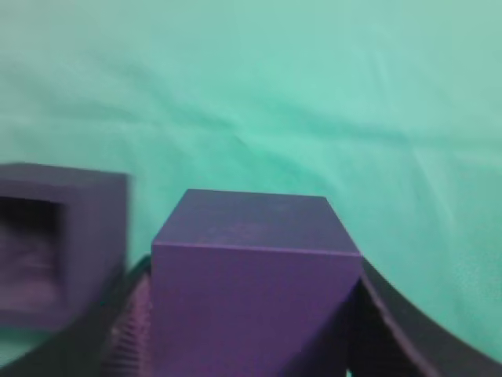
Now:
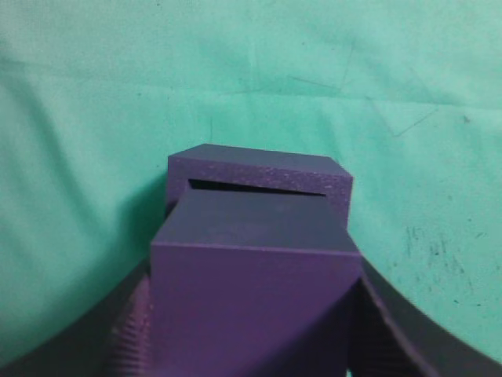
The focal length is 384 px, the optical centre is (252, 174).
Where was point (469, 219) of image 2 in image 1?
hidden
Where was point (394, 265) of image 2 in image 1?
hidden
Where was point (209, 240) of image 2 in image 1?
moved
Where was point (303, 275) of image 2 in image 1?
moved
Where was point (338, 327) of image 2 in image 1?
on the gripper
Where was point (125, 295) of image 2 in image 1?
on the gripper
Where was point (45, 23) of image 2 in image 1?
out of view
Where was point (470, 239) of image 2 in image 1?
hidden
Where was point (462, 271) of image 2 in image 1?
hidden
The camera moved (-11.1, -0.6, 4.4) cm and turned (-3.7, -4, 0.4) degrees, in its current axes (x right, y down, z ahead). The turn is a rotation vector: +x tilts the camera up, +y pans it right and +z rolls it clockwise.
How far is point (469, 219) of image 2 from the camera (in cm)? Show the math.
Match in image 1: hidden, so can't triangulate
Estimated depth: about 24.2 cm
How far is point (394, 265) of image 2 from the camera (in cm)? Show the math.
Match in image 1: hidden, so can't triangulate
Estimated depth: about 25.0 cm
